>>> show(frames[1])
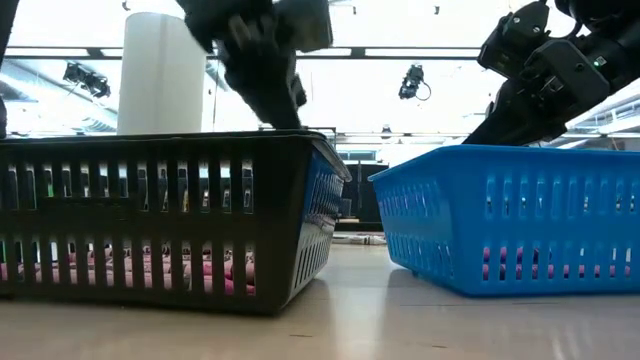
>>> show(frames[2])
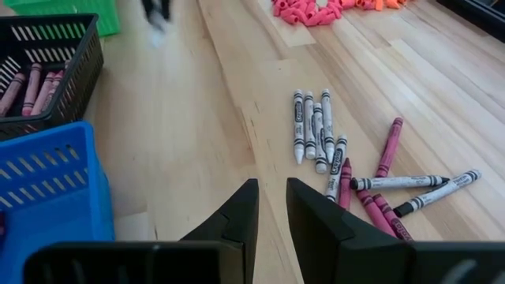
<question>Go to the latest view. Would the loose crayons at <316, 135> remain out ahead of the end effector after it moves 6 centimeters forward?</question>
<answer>yes</answer>
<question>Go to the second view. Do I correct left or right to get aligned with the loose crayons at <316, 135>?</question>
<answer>right</answer>
